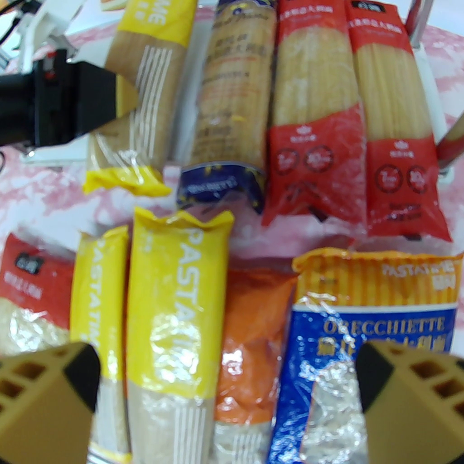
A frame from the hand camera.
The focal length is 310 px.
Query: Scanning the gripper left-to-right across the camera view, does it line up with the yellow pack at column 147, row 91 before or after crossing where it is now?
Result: before
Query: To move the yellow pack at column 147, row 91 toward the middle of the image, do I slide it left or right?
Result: right
